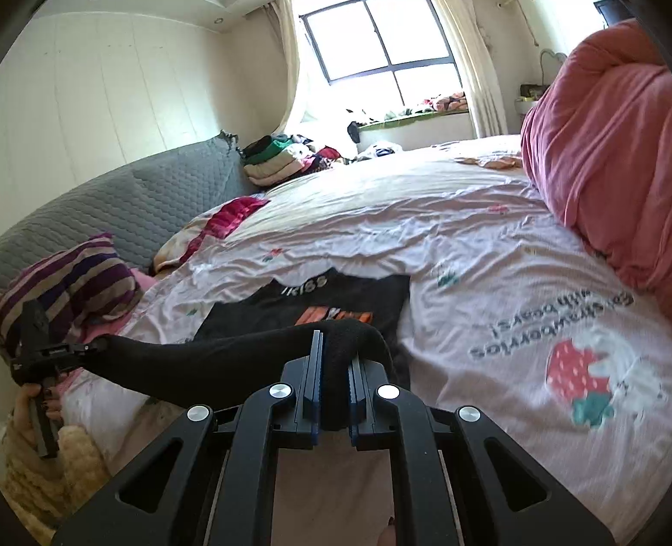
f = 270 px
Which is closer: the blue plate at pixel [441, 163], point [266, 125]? This photo doesn't show any blue plate.
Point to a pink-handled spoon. I can't spot any pink-handled spoon.
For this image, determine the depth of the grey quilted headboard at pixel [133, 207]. Approximately 102 centimeters.
